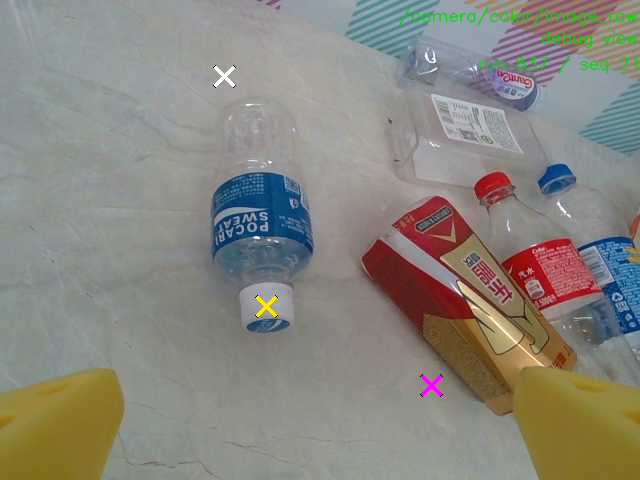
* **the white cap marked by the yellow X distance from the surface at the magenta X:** 13.5 cm
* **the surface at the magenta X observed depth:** 26.8 cm
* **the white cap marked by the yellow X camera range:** 21.6 cm
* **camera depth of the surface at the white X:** 37.3 cm
